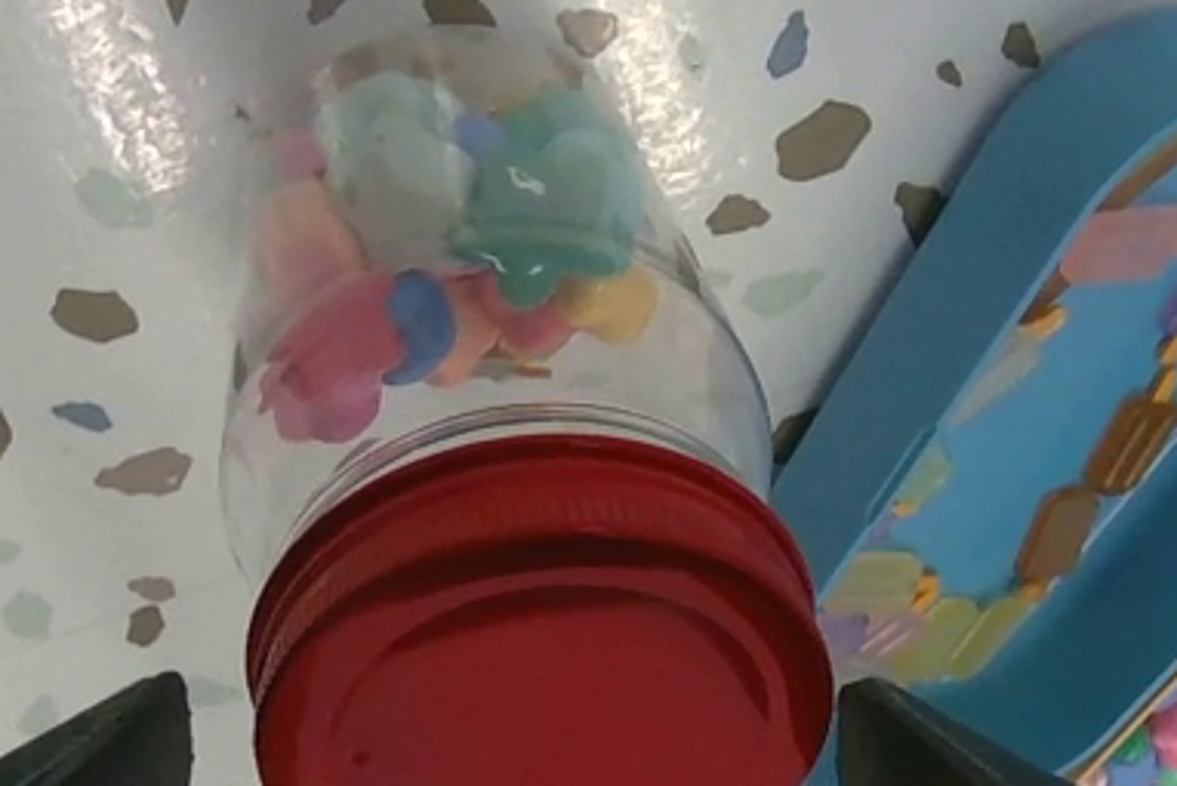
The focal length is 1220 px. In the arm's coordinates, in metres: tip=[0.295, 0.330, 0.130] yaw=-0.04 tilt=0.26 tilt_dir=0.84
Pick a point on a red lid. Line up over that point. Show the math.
Red lid: pixel (540, 679)
Where the gripper would land: (509, 691)
Offset right in the picture ≈ 0.000 m
Offset up in the picture ≈ 0.019 m
Picture right, in the arm's axes = (cos(yaw), sin(yaw)) = (cos(-0.04), sin(-0.04)) = (0.999, -0.040)
Picture up, in the arm's axes = (-sin(yaw), cos(yaw)) = (0.040, 0.999)
Move = offset right × picture right + offset up × picture up = 0.000 × (0.999, -0.040) + 0.019 × (0.040, 0.999) = (0.001, 0.019) m
Target = tip + move = (0.295, 0.330) + (0.001, 0.019) = (0.296, 0.349) m
Length of the move = √(0.001² + 0.019²) = 0.019 m
Lined up before moving (within 0.02 m)? 0.019 < 0.02, so yes
